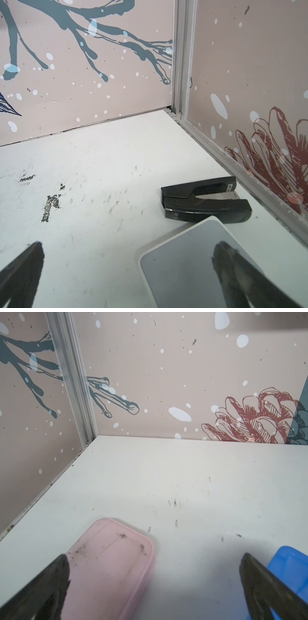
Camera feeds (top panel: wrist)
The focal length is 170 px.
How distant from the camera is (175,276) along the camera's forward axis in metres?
0.168

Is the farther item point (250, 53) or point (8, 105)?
point (8, 105)

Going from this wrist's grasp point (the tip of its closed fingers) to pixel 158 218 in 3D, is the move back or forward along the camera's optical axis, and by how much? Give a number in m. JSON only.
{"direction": "forward", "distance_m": 0.143}

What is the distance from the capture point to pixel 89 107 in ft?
1.494

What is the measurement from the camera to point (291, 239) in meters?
0.223

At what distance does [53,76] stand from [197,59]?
0.352m

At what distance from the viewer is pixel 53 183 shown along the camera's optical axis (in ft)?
0.923

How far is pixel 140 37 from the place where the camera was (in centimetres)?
42.1

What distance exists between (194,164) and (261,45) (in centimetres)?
19.4

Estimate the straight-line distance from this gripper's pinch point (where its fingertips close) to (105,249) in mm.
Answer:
131

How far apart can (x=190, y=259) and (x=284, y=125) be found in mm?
232

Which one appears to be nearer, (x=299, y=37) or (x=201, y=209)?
(x=201, y=209)

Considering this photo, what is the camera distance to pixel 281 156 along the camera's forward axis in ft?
0.994

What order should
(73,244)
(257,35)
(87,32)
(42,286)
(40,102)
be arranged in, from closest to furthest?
(42,286), (73,244), (257,35), (87,32), (40,102)

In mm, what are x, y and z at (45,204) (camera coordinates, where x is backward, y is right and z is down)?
(-248, -171, 74)

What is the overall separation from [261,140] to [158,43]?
31.6 cm

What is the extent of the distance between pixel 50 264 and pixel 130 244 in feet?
0.315

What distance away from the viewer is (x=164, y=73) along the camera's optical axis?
1.609 ft

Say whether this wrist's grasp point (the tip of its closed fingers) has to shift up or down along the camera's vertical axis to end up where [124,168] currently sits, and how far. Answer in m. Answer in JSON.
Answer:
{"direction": "up", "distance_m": 0.025}

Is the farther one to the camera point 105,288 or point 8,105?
point 8,105

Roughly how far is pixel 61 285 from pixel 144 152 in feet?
0.770

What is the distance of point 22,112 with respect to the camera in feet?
1.293

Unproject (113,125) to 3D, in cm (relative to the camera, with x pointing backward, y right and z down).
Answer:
(-43.7, -10.8, -7.0)

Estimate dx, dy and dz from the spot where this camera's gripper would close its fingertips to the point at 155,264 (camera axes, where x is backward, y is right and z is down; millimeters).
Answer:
(-80, 14, 52)

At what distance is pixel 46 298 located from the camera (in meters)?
0.164

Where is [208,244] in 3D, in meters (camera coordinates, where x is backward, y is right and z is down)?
(-0.192, 0.055, 0.088)

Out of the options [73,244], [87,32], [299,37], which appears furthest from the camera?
[87,32]
